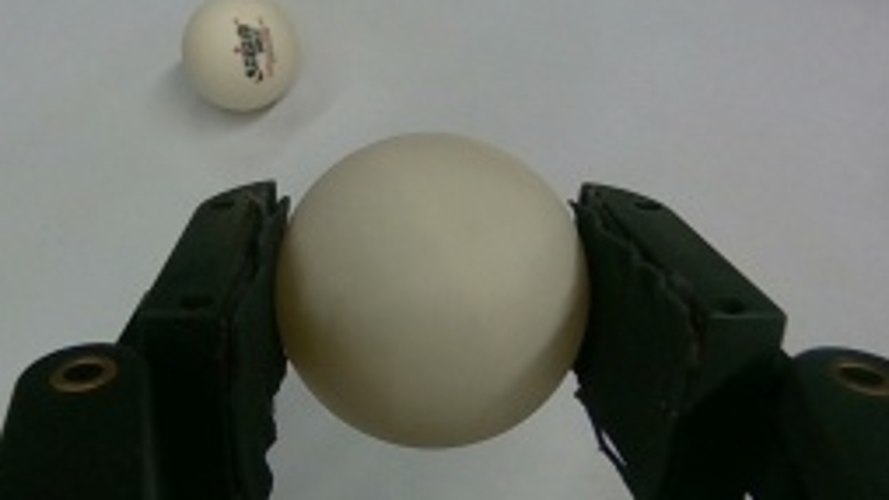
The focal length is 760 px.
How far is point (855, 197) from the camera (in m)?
0.252
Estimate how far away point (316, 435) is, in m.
0.222
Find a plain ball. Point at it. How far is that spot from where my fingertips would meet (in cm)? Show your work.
Where the fingertips would meet: pixel (421, 271), depth ≈ 11.4 cm
Plain ball: pixel (432, 288), depth ≈ 8.5 cm
Ahead = object depth - fingertip depth = 8.5 - 11.4 = -2.9 cm
Right of the fingertips ≈ -0.1 cm
Down from the fingertips ≈ 0.0 cm
Straight-line distance = √(ahead² + right² + down²) = √((-2.9)² + (-0.1)² + 0.0²) = 2.9 cm
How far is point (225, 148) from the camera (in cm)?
27.1
